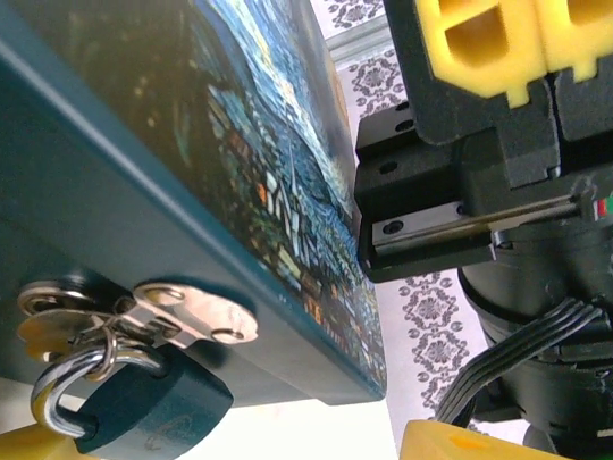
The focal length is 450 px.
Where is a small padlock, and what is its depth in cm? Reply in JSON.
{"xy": [153, 419], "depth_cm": 8.0}
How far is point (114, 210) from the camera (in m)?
0.041
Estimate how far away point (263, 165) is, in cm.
6.5
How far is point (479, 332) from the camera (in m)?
0.582
